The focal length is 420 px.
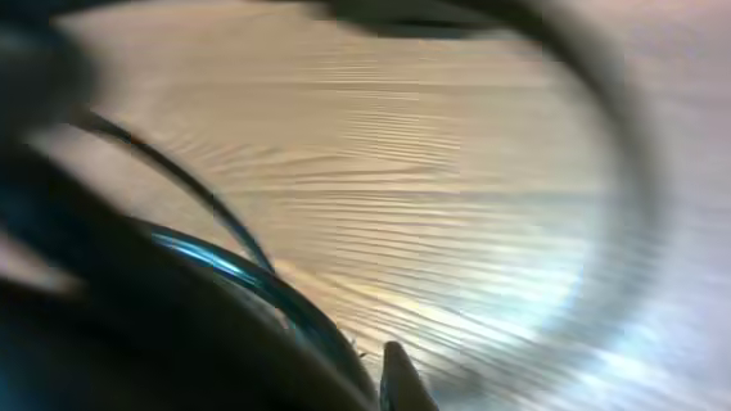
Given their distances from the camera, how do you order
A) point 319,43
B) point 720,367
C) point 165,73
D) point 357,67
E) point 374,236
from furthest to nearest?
point 165,73
point 319,43
point 357,67
point 374,236
point 720,367

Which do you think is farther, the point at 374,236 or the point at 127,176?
the point at 127,176

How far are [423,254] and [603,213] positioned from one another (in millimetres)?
142

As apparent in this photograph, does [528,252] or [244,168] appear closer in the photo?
[528,252]

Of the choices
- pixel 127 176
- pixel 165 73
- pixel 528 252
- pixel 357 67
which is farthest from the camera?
pixel 165 73

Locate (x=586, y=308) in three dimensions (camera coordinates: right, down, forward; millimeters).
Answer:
(156, 73, 288)

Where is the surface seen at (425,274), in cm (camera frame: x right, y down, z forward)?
(5.0, 5.7, 34.5)

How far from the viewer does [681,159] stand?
0.305 metres

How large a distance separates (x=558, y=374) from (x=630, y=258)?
9.7cm

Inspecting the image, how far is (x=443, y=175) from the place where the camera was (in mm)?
377

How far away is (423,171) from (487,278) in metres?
0.116

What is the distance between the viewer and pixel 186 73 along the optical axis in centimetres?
61.2

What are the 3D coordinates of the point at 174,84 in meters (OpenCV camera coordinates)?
(-0.279, -0.177, 0.612)

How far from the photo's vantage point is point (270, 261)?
0.412 meters

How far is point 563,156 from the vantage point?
341mm

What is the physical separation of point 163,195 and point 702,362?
0.538 m

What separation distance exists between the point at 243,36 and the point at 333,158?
11.28 inches

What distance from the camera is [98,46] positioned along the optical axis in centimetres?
76.1

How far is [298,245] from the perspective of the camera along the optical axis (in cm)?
40.7

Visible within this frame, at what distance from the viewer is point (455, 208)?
359 millimetres

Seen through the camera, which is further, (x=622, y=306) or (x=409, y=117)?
(x=409, y=117)

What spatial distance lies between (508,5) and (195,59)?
440 mm

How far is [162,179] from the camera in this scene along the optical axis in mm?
529
